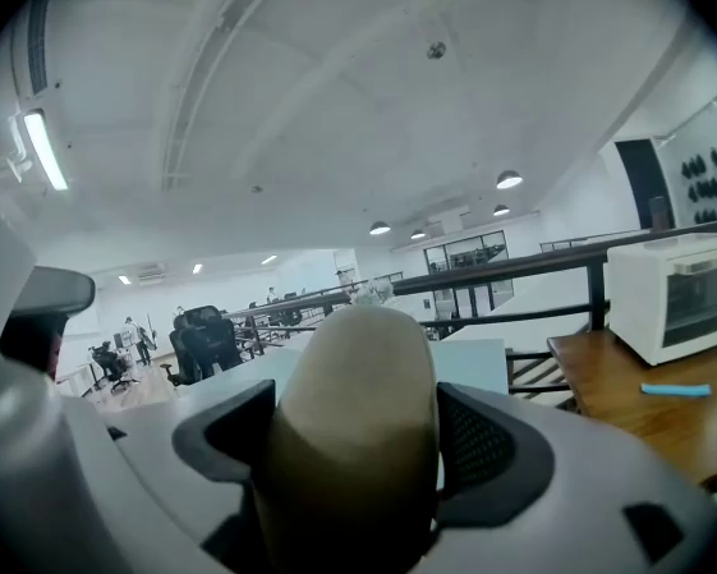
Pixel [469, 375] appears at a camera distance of 18.2 inches.
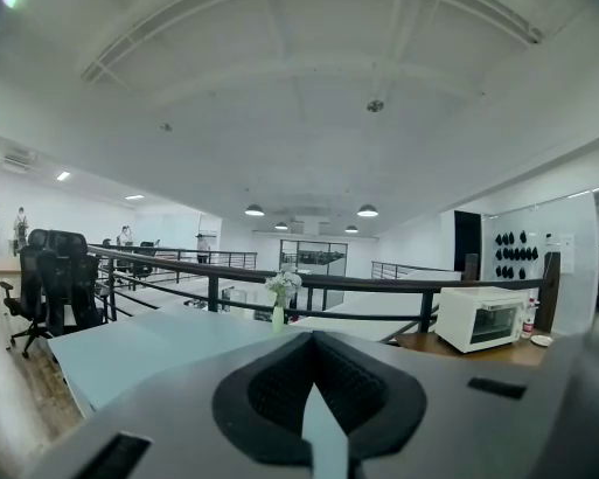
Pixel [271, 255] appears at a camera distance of 287.8 inches.
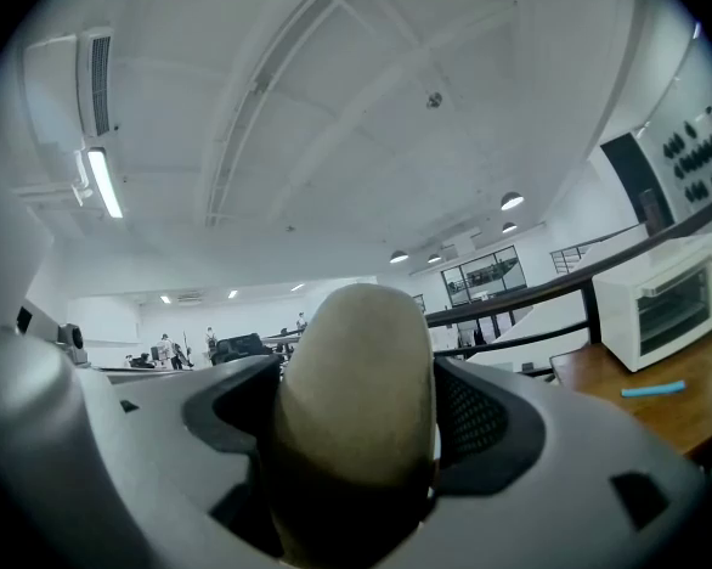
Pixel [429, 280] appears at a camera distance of 274.1 inches.
